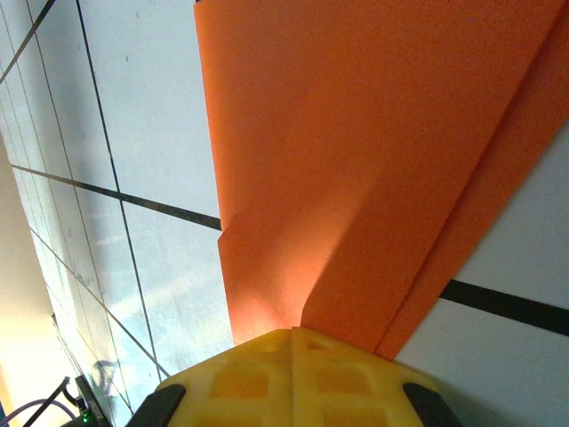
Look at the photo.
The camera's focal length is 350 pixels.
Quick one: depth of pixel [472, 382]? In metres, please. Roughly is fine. I'd say 0.06 m.
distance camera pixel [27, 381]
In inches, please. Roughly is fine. Estimated at 27 in.
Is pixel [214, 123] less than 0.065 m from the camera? no
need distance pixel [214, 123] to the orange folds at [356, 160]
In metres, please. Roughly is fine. 0.05 m
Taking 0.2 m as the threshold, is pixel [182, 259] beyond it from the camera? no
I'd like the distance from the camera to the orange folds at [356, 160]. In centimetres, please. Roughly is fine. Approximately 7 cm.
